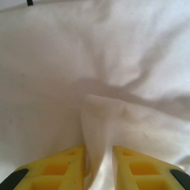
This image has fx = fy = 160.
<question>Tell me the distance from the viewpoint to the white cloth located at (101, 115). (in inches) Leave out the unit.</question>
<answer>4.5</answer>
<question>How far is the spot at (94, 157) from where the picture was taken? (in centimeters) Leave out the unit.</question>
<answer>11.2</answer>
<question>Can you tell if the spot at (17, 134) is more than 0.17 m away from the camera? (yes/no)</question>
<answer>No</answer>
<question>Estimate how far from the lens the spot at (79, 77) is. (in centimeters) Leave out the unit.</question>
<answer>11.4</answer>
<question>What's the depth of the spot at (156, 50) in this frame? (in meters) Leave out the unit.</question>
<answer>0.116</answer>
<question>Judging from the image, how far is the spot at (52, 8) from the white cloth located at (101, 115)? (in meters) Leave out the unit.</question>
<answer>0.081</answer>
